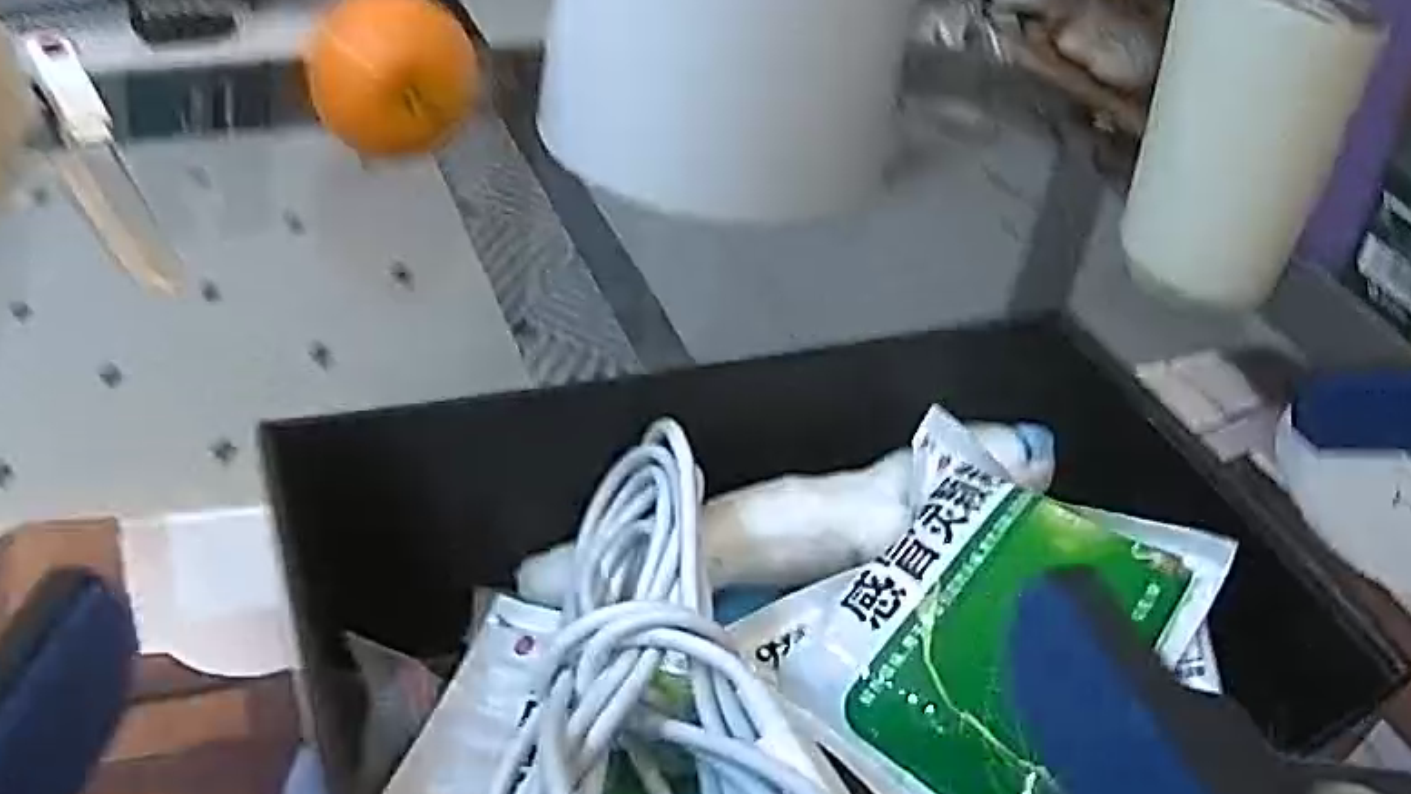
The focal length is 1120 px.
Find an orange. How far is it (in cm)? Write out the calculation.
Position in the image: (394, 71)
Edges: (318, 120), (466, 21)
Size in pixels = sqrt((466 - 318)**2 + (120 - 21)**2) = 178 px
Real size ~ 6.6 cm
Depth = focal length * real size / size in pixels = 1120 * 6.6 / 178 = 41.5 cm
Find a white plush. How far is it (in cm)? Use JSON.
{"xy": [799, 507], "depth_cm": 19.3}
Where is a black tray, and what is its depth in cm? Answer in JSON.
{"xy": [400, 489], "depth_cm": 19.1}
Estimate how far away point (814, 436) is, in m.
0.220
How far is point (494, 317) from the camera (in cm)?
34.5
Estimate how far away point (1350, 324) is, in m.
0.391
